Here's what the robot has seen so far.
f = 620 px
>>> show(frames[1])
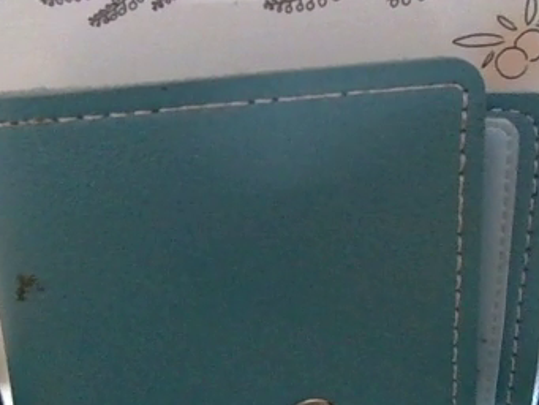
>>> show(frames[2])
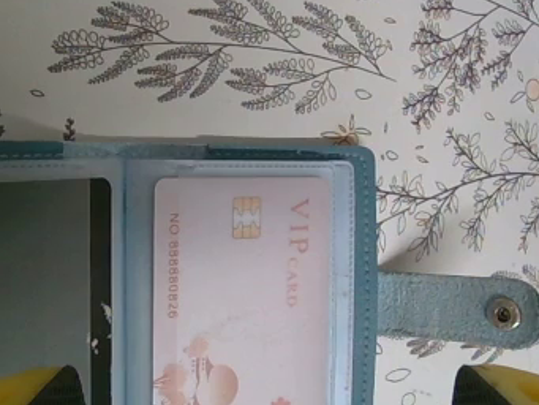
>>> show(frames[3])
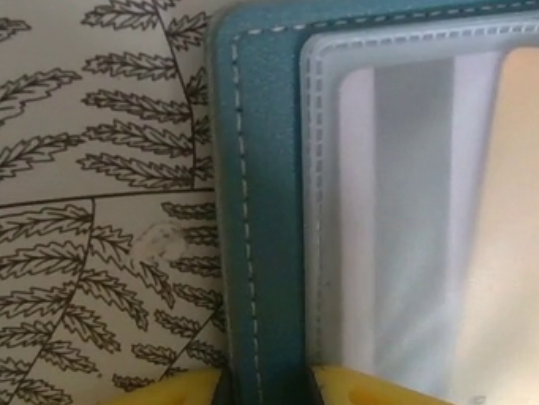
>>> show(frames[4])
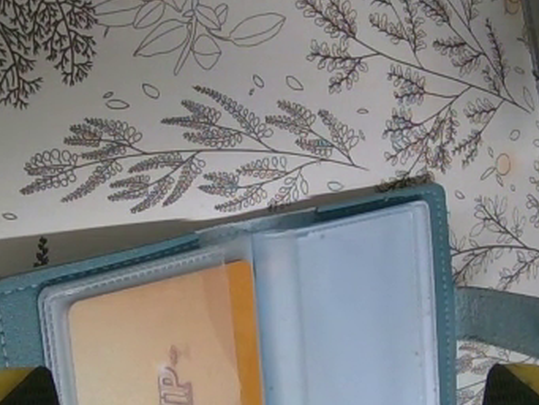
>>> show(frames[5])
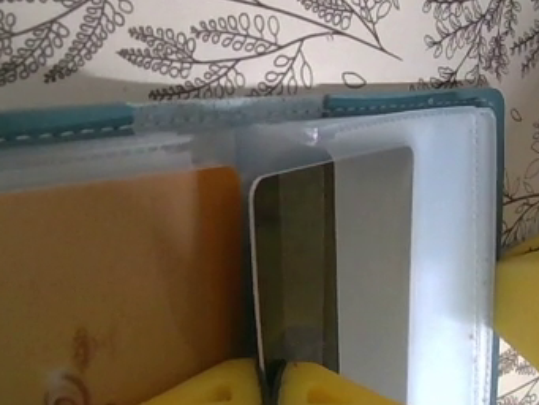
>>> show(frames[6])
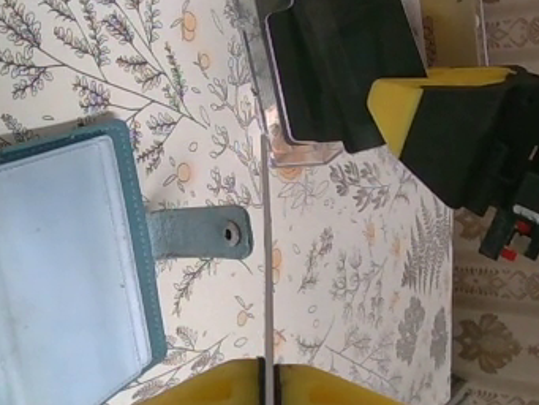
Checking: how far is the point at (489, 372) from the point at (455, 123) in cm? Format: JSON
{"value_cm": 51.0}
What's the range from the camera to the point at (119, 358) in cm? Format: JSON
{"value_cm": 23.8}
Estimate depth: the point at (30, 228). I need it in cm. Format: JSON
{"value_cm": 20.1}
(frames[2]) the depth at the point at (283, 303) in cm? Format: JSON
{"value_cm": 17.6}
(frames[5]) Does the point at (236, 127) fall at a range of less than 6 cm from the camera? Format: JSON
{"value": false}
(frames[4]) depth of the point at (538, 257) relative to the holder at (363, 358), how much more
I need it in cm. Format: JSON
{"value_cm": 6.5}
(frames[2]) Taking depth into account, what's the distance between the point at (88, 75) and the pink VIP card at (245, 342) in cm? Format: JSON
{"value_cm": 8.3}
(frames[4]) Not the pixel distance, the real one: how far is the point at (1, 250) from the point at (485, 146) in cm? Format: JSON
{"value_cm": 18.1}
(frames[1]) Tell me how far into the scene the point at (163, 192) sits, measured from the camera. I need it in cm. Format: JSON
{"value_cm": 7.8}
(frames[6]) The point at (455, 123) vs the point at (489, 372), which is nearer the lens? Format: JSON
{"value": "point at (455, 123)"}
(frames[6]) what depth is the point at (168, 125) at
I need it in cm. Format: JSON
{"value_cm": 27.1}
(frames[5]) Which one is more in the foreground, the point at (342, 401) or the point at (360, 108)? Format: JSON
{"value": "point at (342, 401)"}
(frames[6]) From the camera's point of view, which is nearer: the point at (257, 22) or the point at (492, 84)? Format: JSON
{"value": "point at (492, 84)"}
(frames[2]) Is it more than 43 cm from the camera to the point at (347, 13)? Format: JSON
{"value": false}
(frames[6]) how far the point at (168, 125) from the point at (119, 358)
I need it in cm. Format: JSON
{"value_cm": 10.0}
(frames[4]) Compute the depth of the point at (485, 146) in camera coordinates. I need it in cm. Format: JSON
{"value_cm": 24.3}
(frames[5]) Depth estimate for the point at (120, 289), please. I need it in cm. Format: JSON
{"value_cm": 8.3}
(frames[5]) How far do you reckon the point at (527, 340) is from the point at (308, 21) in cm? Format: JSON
{"value_cm": 8.6}
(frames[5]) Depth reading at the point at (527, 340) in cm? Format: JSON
{"value_cm": 13.9}
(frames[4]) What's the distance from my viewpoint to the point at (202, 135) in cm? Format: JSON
{"value_cm": 17.7}
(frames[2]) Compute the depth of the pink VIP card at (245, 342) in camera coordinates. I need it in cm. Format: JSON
{"value_cm": 17.1}
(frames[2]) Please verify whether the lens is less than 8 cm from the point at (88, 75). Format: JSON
{"value": false}
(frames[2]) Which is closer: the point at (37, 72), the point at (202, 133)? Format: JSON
{"value": "point at (37, 72)"}
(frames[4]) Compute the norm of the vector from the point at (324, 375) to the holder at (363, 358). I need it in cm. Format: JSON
{"value_cm": 1.6}
